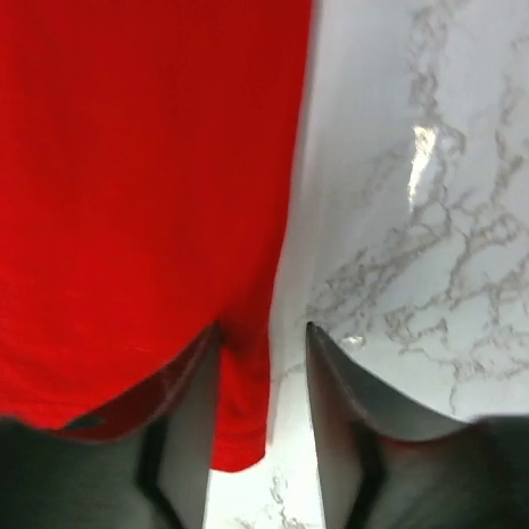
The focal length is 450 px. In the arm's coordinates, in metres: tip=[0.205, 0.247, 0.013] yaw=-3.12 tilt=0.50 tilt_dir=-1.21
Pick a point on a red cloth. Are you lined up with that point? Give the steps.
Red cloth: at (99, 145)
Spot straight below the gripper: (263, 332)
Gap right in the image ≈ -0.050 m
Gap up in the image ≈ 0.061 m
Image right, in the arm's axes = (cos(yaw), sin(yaw)) = (cos(-3.12), sin(-3.12)) = (-1.000, -0.022)
Image up, in the arm's axes = (-sin(yaw), cos(yaw)) = (0.022, -1.000)
Move = gap right * image right + gap up * image up = -0.050 * (-1.000, -0.022) + 0.061 * (0.022, -1.000) = (0.051, -0.060) m
Target = tip + move = (0.205, 0.247) + (0.051, -0.060) = (0.256, 0.187) m
Length of the move = sqrt(0.051^2 + (-0.060)^2) = 0.079 m
Lined up (within 0.02 m)? 0.079 >= 0.02, so no
